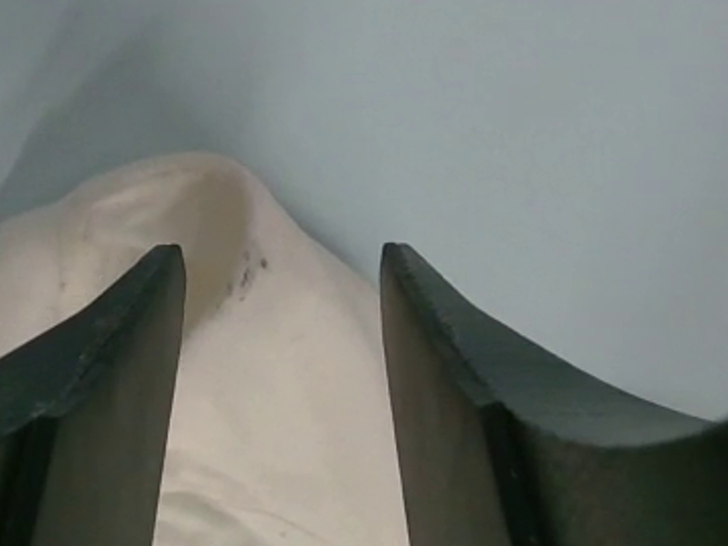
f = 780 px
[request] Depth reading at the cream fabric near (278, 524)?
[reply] The camera is 0.232 m from the cream fabric.
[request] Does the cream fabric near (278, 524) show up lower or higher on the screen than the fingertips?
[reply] In the photo, the cream fabric near (278, 524) appears lower than the fingertips.
